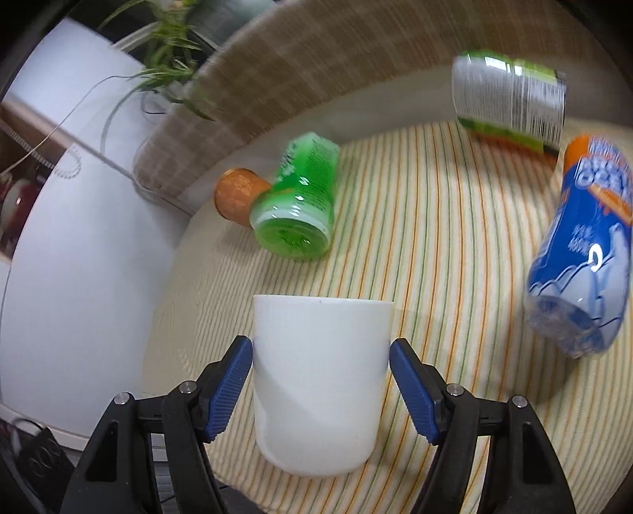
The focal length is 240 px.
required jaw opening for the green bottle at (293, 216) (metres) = 0.060
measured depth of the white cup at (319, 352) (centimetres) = 9.1
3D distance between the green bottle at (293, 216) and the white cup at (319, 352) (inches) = 4.4
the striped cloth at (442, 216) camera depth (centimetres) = 16.5
